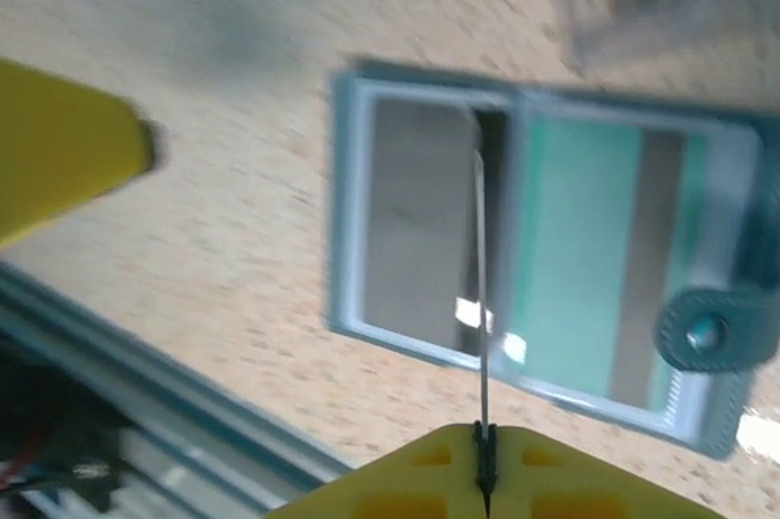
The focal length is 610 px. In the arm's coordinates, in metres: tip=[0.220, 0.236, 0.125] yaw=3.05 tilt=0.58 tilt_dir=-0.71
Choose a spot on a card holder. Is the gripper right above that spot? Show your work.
Card holder: pixel (343, 227)
Going straight down, the gripper lands at: (651, 304)
Error right in the image: about -0.117 m
Error up in the image: about 0.018 m
Image right, in the arm's axes = (cos(yaw), sin(yaw)) = (cos(3.05), sin(3.05)) = (-0.996, 0.091)
Image up, in the arm's axes = (-sin(yaw), cos(yaw)) = (-0.091, -0.996)
Move = error right * image right + error up * image up = -0.117 * (-0.996, 0.091) + 0.018 * (-0.091, -0.996) = (0.115, -0.029) m
Target = tip + move = (0.220, 0.236) + (0.115, -0.029) = (0.335, 0.207) m
Length of the move = sqrt(0.115^2 + (-0.029)^2) = 0.119 m
Lined up (within 0.02 m)? 0.119 >= 0.02, so no
